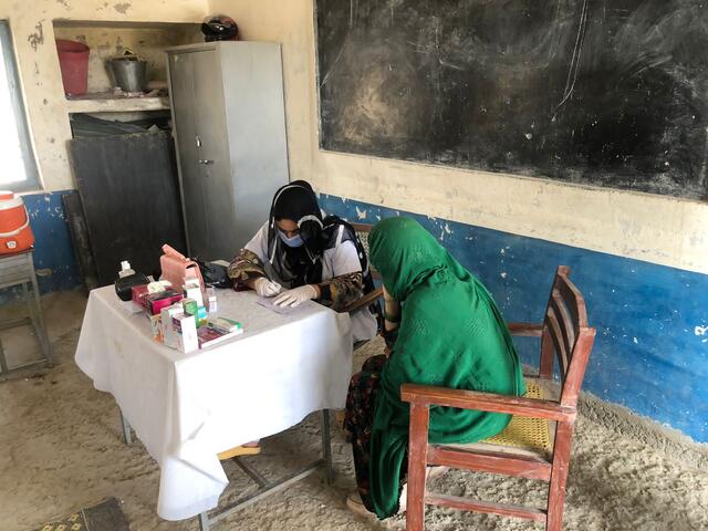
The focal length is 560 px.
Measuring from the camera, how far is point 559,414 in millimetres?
1428

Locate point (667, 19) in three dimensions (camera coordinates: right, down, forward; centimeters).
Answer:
(108, -85, 192)

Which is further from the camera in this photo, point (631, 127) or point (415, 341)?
point (631, 127)

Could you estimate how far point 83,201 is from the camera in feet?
12.9

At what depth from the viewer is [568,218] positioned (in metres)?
2.36

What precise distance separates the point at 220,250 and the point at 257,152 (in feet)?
2.62

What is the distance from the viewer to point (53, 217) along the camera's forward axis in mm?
3900

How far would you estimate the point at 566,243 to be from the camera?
2387 mm

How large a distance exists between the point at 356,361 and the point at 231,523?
124cm

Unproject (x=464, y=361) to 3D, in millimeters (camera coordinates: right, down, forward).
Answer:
(304, 265, 1542)

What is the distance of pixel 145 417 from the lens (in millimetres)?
1696

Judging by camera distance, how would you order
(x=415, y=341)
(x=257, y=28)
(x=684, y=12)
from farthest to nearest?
(x=257, y=28) > (x=684, y=12) > (x=415, y=341)

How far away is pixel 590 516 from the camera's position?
194 cm

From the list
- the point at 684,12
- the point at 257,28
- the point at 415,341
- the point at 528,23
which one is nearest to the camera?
the point at 415,341

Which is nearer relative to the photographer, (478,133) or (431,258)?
(431,258)

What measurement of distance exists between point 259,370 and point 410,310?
1.65ft

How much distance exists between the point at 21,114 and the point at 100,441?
8.16ft

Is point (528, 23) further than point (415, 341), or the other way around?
point (528, 23)

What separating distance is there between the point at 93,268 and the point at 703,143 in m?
3.83

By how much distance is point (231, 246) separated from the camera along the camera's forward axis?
3.91m

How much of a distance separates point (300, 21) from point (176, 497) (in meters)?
2.85

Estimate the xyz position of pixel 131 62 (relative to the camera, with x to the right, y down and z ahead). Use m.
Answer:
(-1.62, -1.48, 4.05)

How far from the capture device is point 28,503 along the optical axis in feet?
6.67
